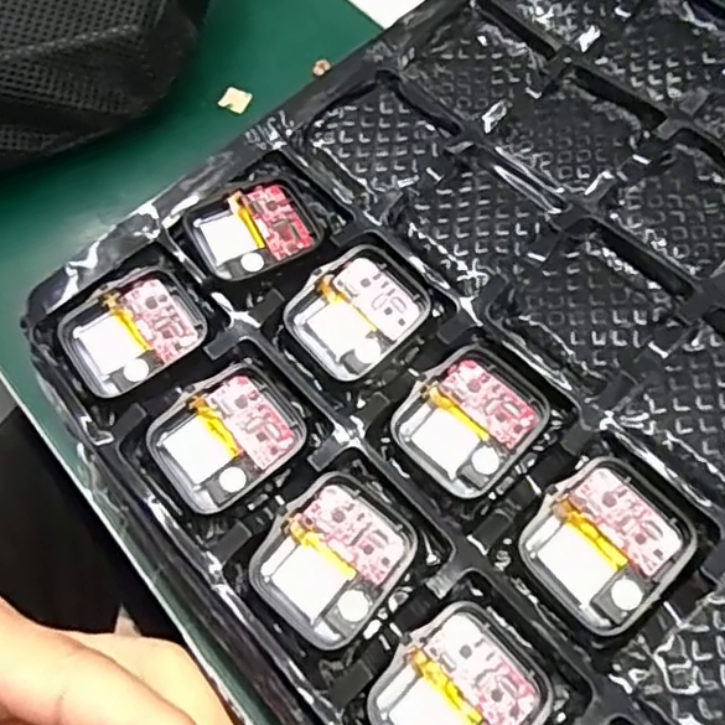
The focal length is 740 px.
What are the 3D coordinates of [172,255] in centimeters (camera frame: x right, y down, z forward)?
(-6.7, -3.8, 25.8)

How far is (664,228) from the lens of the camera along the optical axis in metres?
0.257

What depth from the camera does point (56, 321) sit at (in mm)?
242

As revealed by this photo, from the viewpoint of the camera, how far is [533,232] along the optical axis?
10.21 inches

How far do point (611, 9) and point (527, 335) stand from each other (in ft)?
0.524

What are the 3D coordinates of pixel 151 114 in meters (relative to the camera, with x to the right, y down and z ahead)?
(-0.119, -0.140, 0.408)

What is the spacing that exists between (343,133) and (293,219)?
0.044 m

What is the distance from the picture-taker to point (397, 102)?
284 millimetres

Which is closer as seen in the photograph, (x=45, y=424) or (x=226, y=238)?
(x=226, y=238)

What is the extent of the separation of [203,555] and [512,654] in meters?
0.090

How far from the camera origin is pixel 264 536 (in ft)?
0.722

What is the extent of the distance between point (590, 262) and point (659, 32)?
0.386 feet

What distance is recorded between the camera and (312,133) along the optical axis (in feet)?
0.905

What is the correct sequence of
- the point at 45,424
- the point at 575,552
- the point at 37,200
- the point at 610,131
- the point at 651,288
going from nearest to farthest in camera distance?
the point at 575,552
the point at 651,288
the point at 610,131
the point at 45,424
the point at 37,200

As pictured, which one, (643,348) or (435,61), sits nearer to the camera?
(643,348)

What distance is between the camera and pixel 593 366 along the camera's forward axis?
23.6 centimetres

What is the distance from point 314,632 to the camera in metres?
0.213

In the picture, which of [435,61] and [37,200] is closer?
[435,61]

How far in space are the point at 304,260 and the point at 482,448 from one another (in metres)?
0.087

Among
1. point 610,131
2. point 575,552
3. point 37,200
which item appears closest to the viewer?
point 575,552

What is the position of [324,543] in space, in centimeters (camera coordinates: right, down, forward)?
(-1.1, 5.3, 22.1)

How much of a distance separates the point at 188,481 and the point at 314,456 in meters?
0.039

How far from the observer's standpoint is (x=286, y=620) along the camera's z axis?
8.45 inches
